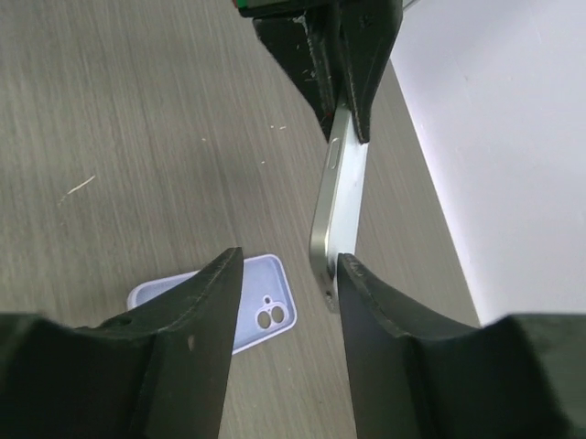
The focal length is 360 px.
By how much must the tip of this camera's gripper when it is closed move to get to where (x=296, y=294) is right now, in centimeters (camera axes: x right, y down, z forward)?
(0.5, 6.1, 22.6)

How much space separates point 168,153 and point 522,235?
594 millimetres

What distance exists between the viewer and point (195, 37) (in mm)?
389

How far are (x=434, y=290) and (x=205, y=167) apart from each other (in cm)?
41.2

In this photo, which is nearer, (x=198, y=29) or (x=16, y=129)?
(x=16, y=129)

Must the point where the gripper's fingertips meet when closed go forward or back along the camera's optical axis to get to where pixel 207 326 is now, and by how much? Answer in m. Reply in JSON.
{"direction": "back", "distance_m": 0.057}

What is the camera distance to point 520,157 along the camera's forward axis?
609mm

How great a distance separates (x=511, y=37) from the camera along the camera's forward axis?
60.6cm

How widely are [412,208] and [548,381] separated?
23.44 inches

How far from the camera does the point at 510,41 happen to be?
1.989ft

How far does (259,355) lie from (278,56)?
0.262 meters

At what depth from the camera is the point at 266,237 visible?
372 millimetres

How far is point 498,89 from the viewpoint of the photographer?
625mm

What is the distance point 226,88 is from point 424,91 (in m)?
0.480

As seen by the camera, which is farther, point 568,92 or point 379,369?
point 568,92

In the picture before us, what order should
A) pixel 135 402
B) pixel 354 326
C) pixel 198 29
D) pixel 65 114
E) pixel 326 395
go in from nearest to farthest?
1. pixel 135 402
2. pixel 354 326
3. pixel 65 114
4. pixel 326 395
5. pixel 198 29

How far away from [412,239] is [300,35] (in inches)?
18.85

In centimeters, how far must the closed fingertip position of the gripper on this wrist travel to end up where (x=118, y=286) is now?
17.4

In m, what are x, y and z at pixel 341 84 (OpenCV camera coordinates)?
(0.022, -0.062, 0.166)

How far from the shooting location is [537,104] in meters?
0.586

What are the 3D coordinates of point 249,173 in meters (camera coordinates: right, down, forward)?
(-0.048, -0.049, 0.382)

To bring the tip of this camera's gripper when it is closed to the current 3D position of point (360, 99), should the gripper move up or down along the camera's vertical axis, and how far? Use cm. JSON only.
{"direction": "up", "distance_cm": 7.2}

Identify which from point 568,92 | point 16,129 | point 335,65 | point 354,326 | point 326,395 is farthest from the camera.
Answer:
point 568,92

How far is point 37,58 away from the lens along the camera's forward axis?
0.274 m

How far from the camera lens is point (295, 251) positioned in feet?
1.288

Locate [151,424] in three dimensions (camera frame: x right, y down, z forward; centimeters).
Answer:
(-2.6, 3.8, 6.6)

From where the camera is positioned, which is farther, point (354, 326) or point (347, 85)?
point (347, 85)
